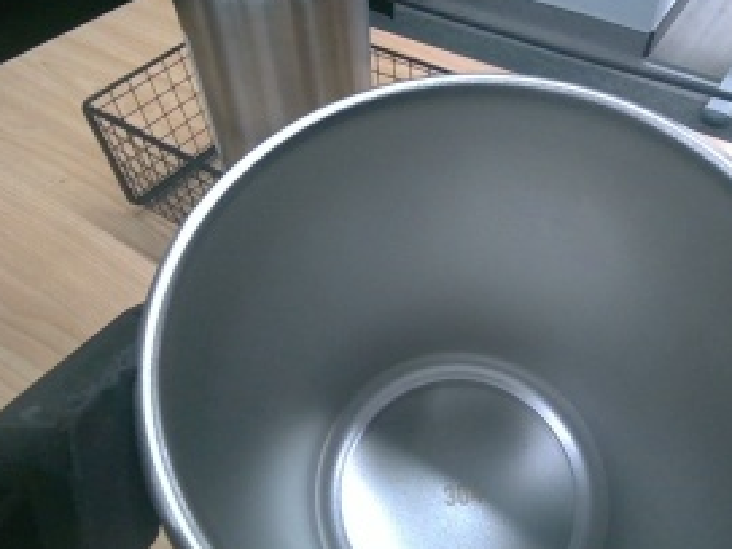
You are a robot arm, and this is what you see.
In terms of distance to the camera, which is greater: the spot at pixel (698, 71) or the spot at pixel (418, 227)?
the spot at pixel (698, 71)
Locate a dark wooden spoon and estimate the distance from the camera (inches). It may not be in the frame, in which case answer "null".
null
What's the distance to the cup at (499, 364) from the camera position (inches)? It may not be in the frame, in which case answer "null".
4.5 in
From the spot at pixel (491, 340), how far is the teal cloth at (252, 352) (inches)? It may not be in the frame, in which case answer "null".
null
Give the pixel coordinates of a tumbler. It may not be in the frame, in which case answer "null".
(267, 41)
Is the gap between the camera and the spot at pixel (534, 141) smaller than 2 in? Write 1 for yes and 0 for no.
0
